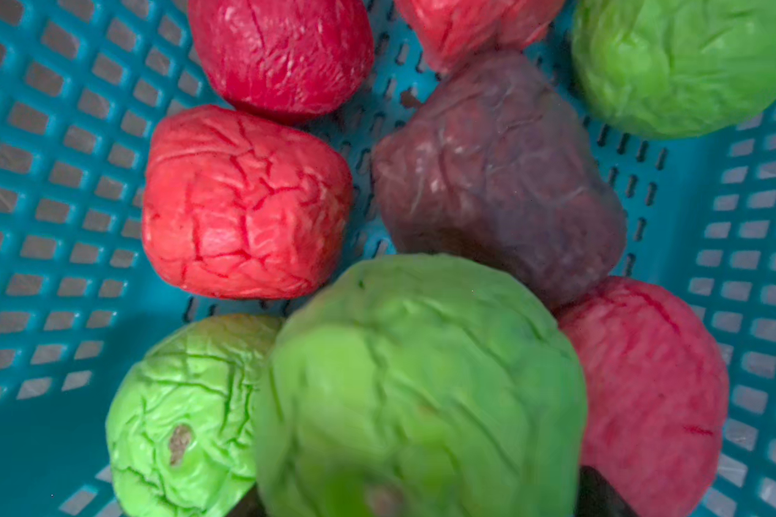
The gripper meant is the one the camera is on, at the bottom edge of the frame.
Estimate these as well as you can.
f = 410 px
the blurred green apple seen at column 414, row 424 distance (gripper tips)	3.9 cm
